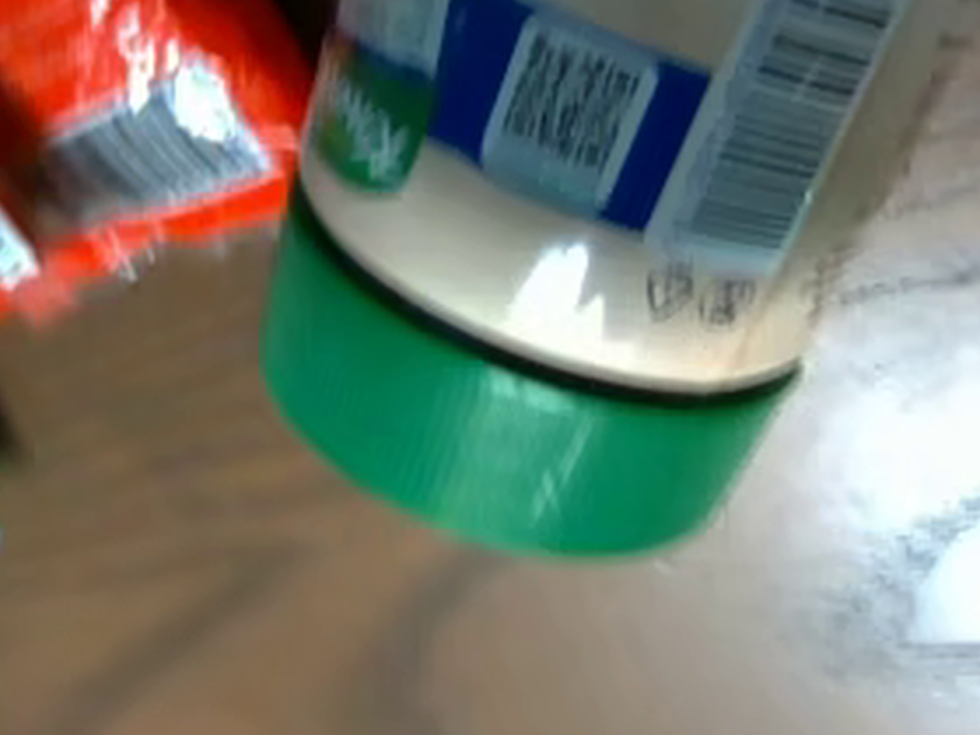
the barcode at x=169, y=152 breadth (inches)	0.6
